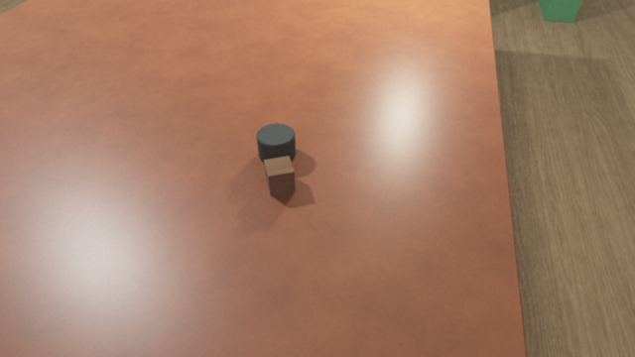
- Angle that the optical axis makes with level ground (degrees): 42
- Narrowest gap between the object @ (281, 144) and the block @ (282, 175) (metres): 0.019
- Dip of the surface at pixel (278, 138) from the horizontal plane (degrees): 0
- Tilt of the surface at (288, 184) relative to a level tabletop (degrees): 90
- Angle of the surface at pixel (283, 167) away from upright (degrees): 90
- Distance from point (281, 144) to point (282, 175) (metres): 0.051
